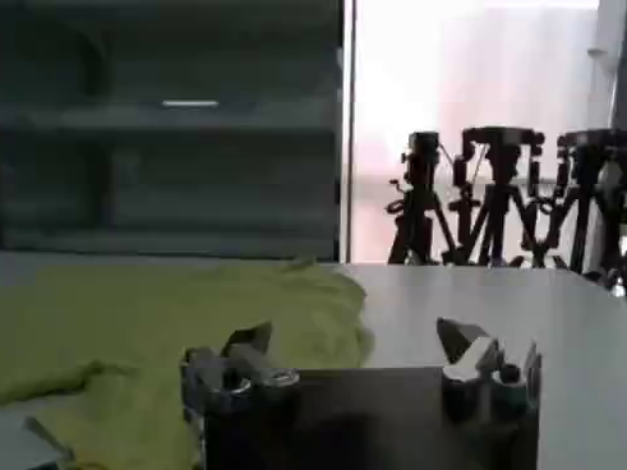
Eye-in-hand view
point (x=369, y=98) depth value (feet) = 5.3
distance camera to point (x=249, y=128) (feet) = 4.2
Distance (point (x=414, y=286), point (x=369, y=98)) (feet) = 4.0
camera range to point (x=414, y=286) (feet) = 1.9
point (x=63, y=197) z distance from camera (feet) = 4.5
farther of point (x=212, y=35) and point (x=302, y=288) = point (x=212, y=35)
